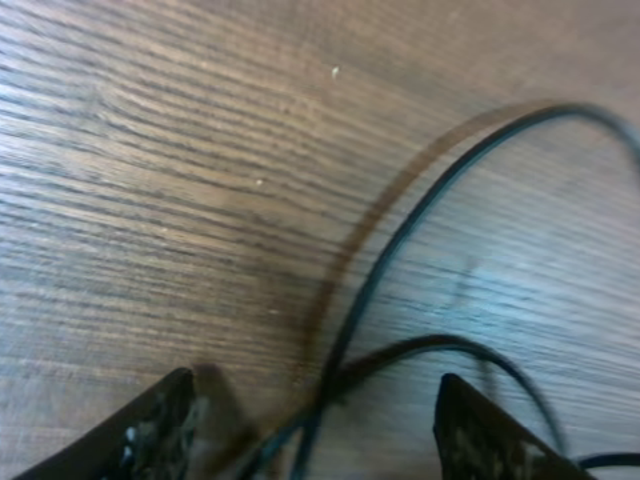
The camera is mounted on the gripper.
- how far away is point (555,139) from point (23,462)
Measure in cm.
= 16.2
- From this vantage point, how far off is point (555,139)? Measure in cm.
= 13.0
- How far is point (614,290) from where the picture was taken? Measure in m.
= 0.145
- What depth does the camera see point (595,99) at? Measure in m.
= 0.134
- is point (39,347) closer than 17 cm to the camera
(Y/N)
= Y
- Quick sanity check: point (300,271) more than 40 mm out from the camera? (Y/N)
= Y
